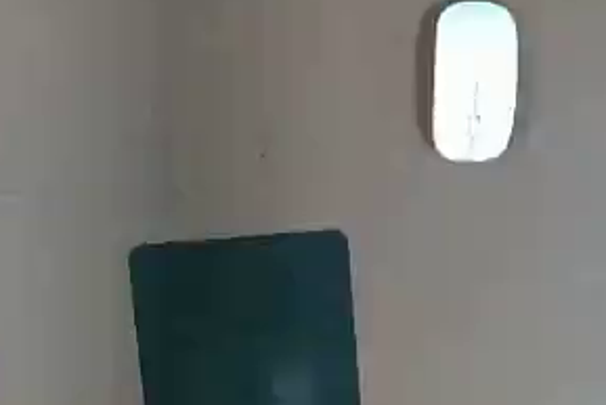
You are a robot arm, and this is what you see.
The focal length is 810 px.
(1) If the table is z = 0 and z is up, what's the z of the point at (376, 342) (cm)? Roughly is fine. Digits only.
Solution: 0
